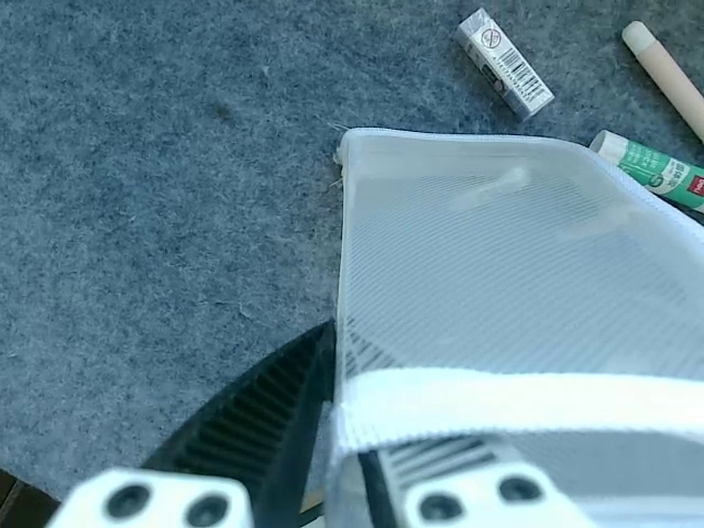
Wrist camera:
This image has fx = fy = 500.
* **the spot at pixel x=110, y=154 distance from lens:** 267 mm
* **the spot at pixel x=50, y=254 depth:** 270 mm
* **spatial distance the spot at pixel x=319, y=242 to the spot at pixel x=161, y=485:** 195 mm
* **camera-nearest of the spot at pixel x=37, y=469 and the spot at pixel x=161, y=485:** the spot at pixel x=161, y=485
* **depth of the spot at pixel x=319, y=242:** 264 mm
* **the spot at pixel x=240, y=243 z-depth:** 266 mm
